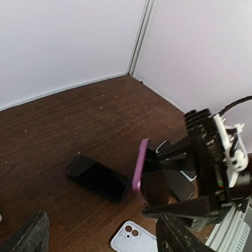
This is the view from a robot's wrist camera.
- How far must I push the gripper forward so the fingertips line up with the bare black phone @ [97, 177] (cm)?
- 27.9 cm
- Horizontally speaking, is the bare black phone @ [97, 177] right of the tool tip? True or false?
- False
